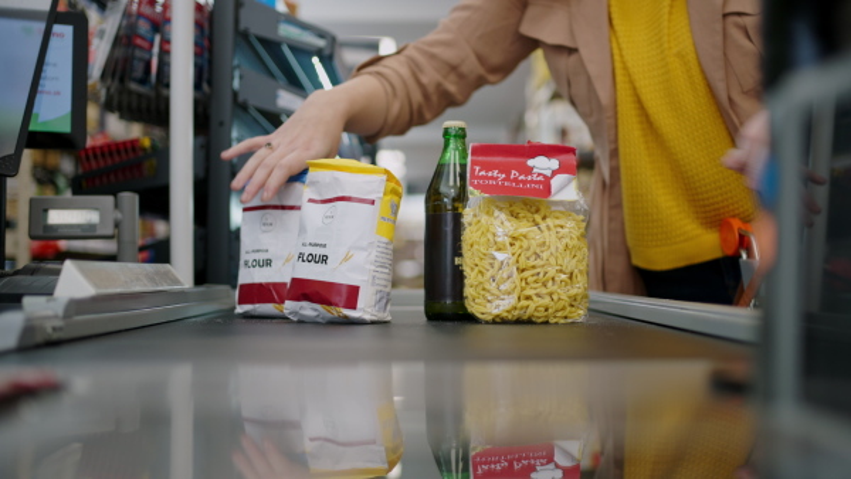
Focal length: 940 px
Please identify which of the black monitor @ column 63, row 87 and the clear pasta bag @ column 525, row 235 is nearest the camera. The clear pasta bag
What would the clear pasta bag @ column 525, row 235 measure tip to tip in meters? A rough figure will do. 0.2 meters
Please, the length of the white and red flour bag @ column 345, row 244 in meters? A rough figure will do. 0.2 meters
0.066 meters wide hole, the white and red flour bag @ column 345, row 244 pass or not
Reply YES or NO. NO
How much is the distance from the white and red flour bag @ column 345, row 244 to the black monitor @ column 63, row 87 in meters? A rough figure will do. 0.6 meters
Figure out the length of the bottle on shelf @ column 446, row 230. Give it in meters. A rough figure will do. 0.3 meters
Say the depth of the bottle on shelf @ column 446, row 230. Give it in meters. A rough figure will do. 1.2 meters
